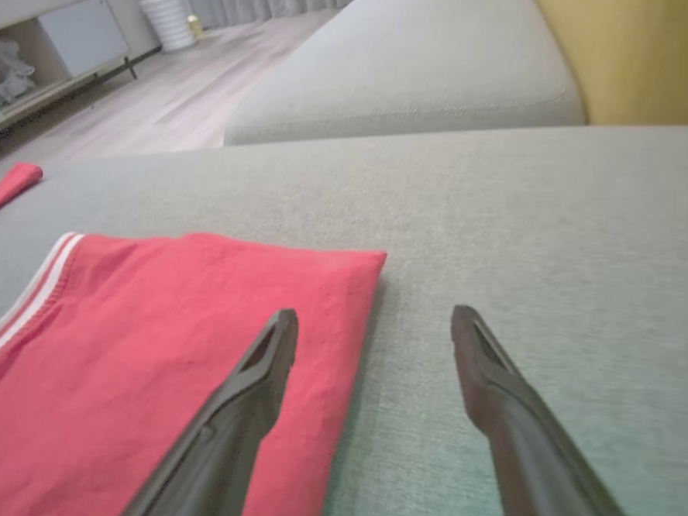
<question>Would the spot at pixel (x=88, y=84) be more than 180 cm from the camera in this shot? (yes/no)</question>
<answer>yes</answer>
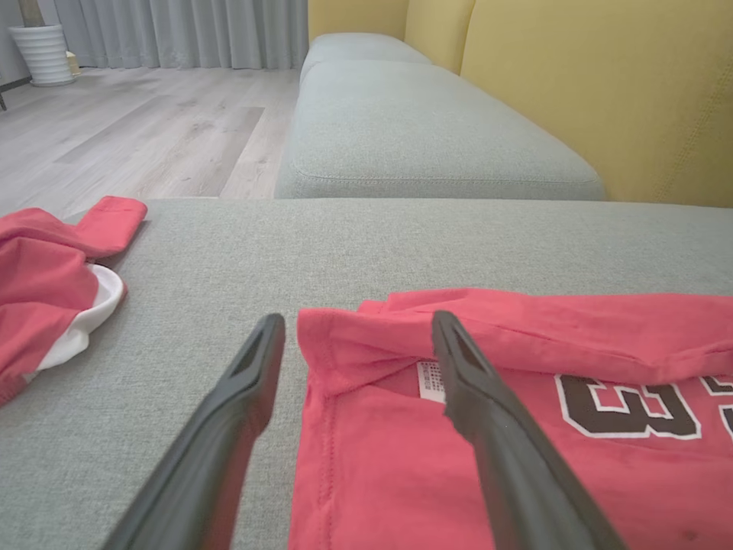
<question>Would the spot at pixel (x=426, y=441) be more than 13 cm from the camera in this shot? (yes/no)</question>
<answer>yes</answer>
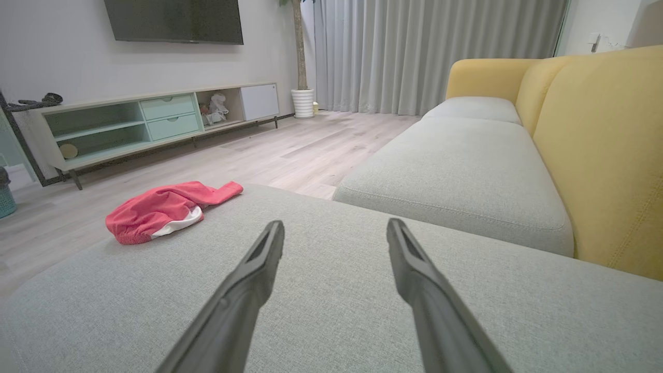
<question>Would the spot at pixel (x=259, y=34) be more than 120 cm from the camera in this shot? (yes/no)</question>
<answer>yes</answer>
